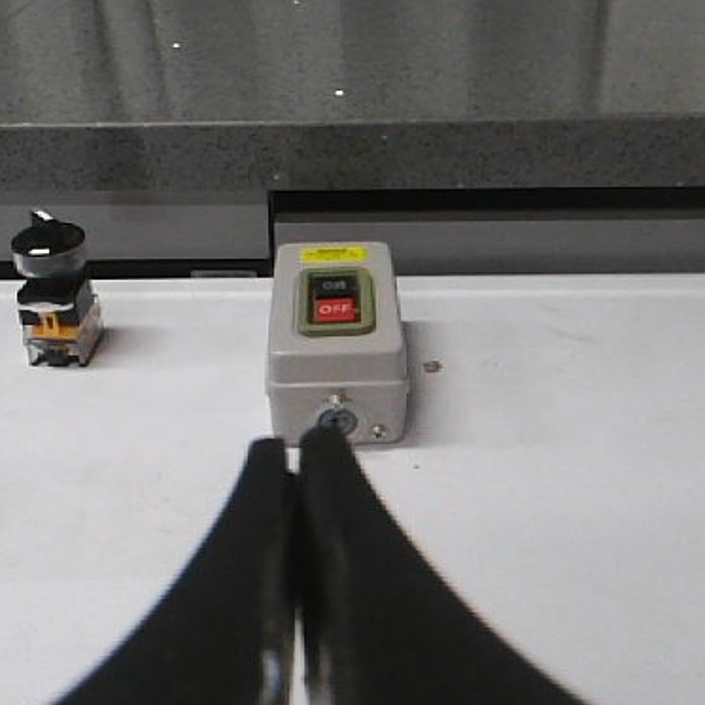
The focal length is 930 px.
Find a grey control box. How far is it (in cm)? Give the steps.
Position in the image: (339, 356)
Edges: (268, 344), (404, 341)
Size in pixels = √((404 - 268)² + (344 - 341)²) = 136 px
Real size ≈ 5.6 cm
Depth = focal length · real size / size in pixels = 930 · 5.6 / 136 = 38.3 cm
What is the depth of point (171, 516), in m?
0.366
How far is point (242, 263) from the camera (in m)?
0.544
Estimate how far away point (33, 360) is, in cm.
46.1
